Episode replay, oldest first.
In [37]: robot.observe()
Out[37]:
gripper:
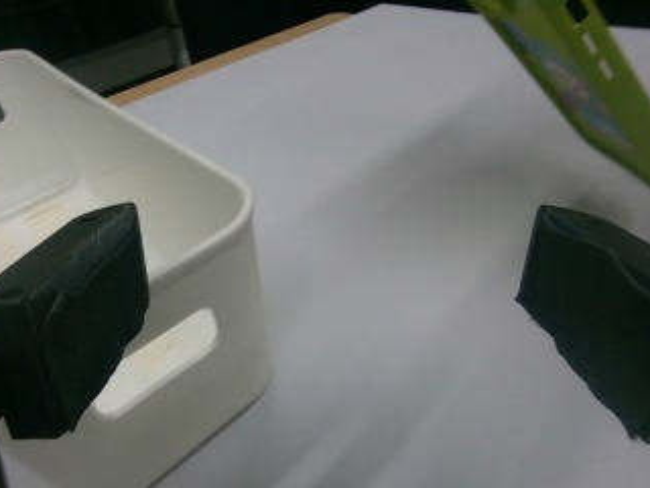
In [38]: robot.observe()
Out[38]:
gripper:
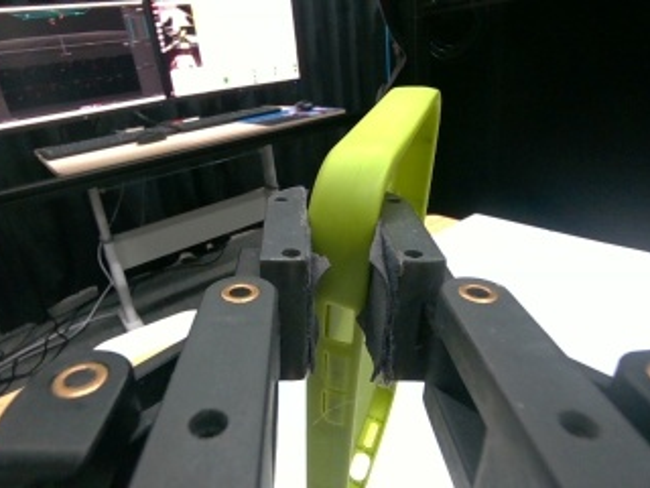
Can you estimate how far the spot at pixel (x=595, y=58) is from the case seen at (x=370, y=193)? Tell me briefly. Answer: Looks like 126.4 centimetres.
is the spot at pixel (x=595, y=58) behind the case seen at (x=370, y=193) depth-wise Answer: Yes
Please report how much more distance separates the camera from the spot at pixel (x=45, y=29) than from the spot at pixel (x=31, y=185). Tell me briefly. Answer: Approximately 38.0 centimetres.
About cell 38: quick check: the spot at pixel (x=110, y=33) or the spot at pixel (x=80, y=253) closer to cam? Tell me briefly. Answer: The spot at pixel (x=110, y=33), I think.
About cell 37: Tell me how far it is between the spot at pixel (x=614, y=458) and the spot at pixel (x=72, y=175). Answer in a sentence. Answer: It comes to 35.9 centimetres.
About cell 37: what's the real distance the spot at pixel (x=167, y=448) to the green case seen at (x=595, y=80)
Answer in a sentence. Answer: My estimate is 22.4 centimetres.
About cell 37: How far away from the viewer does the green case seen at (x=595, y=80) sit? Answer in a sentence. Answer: The green case seen at (x=595, y=80) sits about 18.8 centimetres away.
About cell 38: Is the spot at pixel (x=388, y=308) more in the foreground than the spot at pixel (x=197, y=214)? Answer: Yes
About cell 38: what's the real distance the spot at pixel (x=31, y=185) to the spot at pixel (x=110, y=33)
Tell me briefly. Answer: ~77.6 centimetres
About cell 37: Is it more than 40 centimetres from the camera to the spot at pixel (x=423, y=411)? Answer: No
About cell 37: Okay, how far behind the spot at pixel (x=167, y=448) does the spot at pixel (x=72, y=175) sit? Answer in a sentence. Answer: The spot at pixel (x=72, y=175) is farther by 16.6 centimetres.
